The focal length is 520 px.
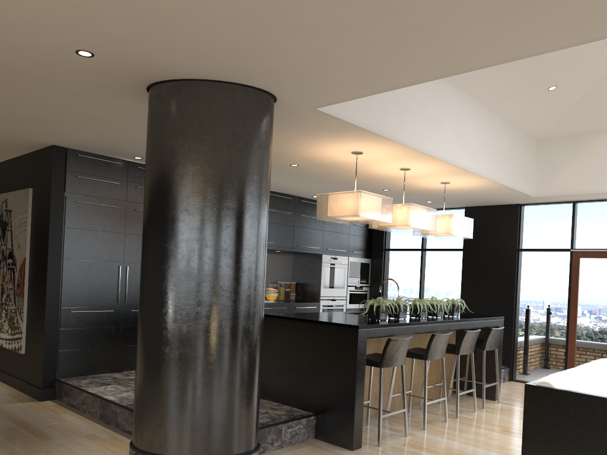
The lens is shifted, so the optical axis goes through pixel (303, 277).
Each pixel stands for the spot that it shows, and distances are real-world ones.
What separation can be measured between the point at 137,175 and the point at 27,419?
2.95 meters

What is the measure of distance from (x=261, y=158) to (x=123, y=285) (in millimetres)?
3282

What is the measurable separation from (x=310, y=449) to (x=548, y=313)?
4987mm

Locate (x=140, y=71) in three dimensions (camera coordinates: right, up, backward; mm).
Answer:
(-1050, 1331, -3375)

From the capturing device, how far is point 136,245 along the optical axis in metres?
6.29

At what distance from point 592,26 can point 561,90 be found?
3.99 m

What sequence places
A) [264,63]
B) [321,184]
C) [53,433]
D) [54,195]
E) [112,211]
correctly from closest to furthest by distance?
[264,63], [53,433], [54,195], [112,211], [321,184]

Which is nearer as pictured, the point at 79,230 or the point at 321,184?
the point at 79,230

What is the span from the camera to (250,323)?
3.61m

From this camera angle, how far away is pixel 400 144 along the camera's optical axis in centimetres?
487

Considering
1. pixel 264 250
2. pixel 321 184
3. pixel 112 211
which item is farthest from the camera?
pixel 321 184

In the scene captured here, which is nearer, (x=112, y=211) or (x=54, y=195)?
(x=54, y=195)

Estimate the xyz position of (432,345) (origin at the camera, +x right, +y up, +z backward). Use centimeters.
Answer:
(129, -67, -523)

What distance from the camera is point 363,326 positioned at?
4490 millimetres

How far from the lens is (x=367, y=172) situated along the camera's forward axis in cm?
621

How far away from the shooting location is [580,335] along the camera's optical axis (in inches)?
292

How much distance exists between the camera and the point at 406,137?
4.91 metres

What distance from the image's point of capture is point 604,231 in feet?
24.0

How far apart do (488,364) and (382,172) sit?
282cm

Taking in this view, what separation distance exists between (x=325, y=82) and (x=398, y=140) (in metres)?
1.56

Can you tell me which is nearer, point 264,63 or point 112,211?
point 264,63

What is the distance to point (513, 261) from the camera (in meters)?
8.07

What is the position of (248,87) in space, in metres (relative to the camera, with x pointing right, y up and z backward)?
(-0.38, 1.29, -3.54)
